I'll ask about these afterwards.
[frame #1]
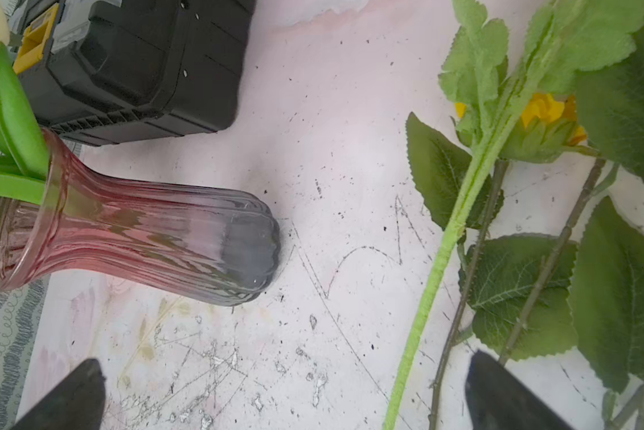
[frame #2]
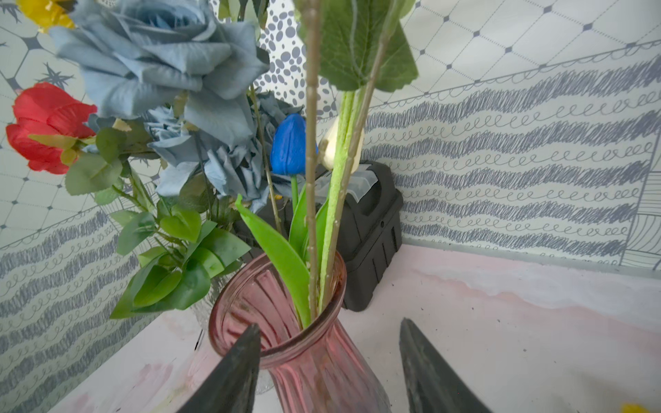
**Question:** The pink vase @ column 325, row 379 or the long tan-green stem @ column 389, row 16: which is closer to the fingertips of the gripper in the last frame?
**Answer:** pink vase

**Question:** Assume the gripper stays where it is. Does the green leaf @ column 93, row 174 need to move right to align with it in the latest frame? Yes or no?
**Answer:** Yes.

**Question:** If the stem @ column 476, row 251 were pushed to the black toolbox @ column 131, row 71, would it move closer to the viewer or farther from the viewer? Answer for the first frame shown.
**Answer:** farther

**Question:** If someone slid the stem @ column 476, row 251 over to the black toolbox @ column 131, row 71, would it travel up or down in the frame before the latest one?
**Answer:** up

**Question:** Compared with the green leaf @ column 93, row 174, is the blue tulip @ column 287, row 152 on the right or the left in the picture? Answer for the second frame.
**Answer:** right

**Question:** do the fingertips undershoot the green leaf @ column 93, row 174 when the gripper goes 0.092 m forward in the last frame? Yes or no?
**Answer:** Yes.

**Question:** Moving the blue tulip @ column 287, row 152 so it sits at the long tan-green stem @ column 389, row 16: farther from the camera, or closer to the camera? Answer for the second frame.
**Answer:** closer

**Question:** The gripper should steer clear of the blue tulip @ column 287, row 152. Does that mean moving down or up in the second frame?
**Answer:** down

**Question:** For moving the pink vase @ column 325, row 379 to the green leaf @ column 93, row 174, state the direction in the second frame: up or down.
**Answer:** up

